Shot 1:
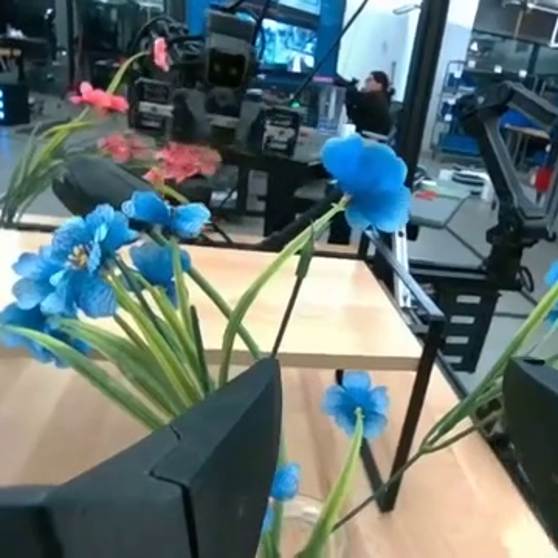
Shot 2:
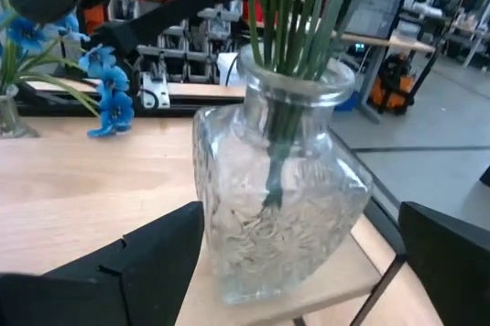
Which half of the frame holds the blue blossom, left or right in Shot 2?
Left.
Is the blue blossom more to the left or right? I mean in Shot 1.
Right.
